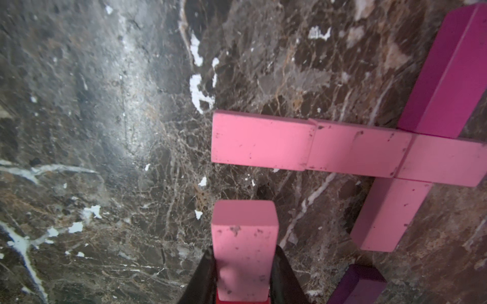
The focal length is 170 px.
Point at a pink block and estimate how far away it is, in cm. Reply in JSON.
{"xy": [244, 222], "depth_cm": 7.4}
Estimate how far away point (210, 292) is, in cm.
7.5
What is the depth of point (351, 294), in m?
0.158
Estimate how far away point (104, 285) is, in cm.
16.3
